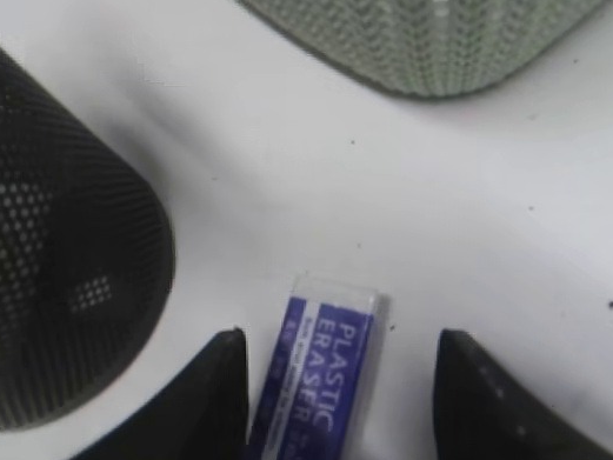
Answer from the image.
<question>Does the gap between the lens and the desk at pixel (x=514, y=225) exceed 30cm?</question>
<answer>nope</answer>
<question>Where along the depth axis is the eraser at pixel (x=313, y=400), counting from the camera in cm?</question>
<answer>11.9cm</answer>
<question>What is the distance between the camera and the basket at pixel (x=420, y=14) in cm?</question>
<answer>10.3cm</answer>
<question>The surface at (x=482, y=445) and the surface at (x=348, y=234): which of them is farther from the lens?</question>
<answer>the surface at (x=348, y=234)</answer>
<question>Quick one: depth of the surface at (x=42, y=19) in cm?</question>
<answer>19.5cm</answer>
